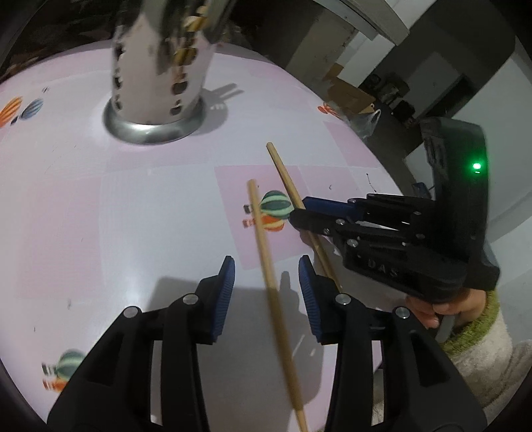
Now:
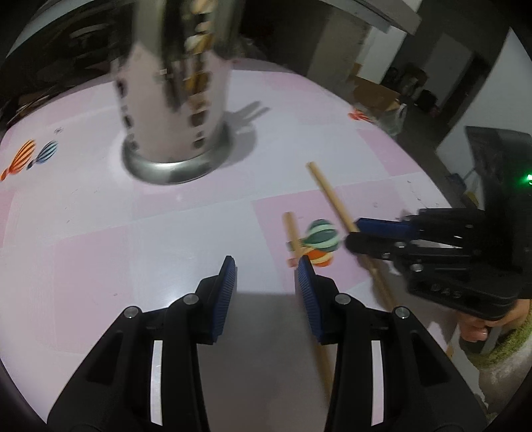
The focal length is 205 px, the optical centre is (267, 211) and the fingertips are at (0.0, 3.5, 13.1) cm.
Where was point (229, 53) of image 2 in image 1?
[216, 37]
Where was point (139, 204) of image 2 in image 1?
[114, 159]
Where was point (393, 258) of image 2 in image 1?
[333, 234]
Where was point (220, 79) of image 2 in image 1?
[204, 58]
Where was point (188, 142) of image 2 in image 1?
[166, 108]
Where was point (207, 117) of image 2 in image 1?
[188, 88]
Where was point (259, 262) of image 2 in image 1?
[216, 222]
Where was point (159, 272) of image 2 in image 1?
[124, 222]
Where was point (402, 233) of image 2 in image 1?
[345, 213]
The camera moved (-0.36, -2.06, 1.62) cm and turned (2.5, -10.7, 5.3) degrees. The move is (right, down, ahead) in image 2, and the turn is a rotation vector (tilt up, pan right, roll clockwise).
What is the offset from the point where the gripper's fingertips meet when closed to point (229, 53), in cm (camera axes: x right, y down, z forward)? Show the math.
Match in image 1: (216, 37)
Lens distortion: too large to triangulate
Depth ~ 11.3 cm
Right of the camera ~ -2.7 cm
Down from the camera ~ -11.4 cm
Offset = (right, down, depth) - fingertips = (-2.7, -11.4, 11.3) - (0.0, 3.5, 13.1) = (-2.7, -14.9, -1.8) cm
If I closed now, would that point be between the fingertips? no
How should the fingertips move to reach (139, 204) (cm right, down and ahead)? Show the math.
Match in image 1: (114, 159)
Lens distortion: too large to triangulate
Depth ~ 14.3 cm
Right of the camera ~ -10.4 cm
Down from the camera ~ -0.6 cm
Offset = (right, down, depth) - fingertips = (-10.4, -0.6, 14.3) - (0.0, 3.5, 13.1) = (-10.4, -4.1, 1.2) cm
If I closed now, would that point be between the fingertips? no
